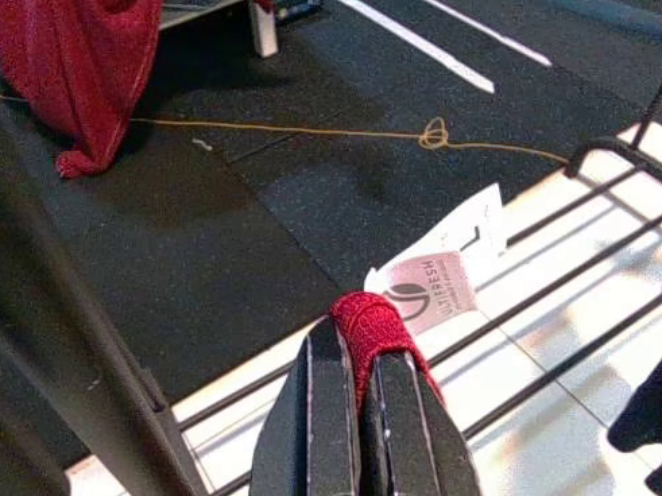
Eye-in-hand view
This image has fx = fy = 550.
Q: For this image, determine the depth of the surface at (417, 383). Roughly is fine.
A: 8 centimeters
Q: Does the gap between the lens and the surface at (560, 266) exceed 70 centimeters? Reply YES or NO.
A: YES
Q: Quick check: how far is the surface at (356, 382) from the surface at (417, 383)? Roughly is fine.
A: 1 centimeter
